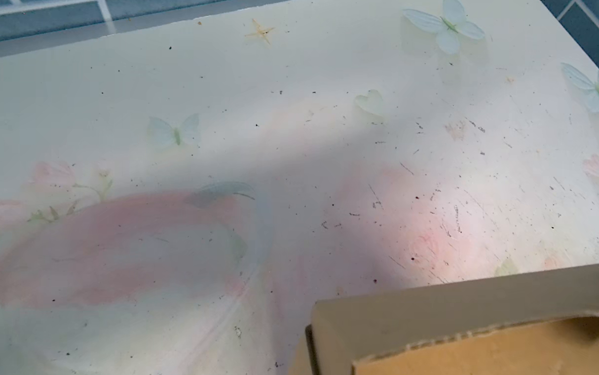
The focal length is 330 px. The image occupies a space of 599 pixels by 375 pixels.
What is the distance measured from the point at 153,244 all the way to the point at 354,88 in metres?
0.245

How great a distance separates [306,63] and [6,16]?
0.859ft

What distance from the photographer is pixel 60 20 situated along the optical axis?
0.363 m

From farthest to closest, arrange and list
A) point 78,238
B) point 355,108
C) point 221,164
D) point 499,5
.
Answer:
1. point 499,5
2. point 355,108
3. point 221,164
4. point 78,238

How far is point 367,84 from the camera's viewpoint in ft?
1.244

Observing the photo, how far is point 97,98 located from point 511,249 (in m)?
0.407

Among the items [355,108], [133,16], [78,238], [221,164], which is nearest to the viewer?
[78,238]

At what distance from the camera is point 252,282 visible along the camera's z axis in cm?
26.2

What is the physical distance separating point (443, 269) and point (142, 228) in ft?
0.845

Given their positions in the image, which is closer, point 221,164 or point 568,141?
point 221,164

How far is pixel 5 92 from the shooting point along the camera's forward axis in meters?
0.309

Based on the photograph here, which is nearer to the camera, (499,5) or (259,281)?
(259,281)

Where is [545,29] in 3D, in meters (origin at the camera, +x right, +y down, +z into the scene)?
(0.375, -0.221, 0.492)

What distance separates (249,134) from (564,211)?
353mm

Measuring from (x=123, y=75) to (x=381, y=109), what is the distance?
247 mm

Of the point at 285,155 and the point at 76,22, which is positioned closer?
the point at 285,155

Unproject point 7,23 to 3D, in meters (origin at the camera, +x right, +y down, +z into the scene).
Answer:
(-0.252, -0.132, 0.346)

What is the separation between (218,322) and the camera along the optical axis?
0.807ft

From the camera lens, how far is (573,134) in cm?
40.2

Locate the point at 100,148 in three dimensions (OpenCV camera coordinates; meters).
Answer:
(-0.159, -0.027, 0.298)

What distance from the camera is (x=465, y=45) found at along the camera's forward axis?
0.441 metres

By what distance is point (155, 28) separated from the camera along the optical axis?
1.194ft

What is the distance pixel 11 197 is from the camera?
0.270m
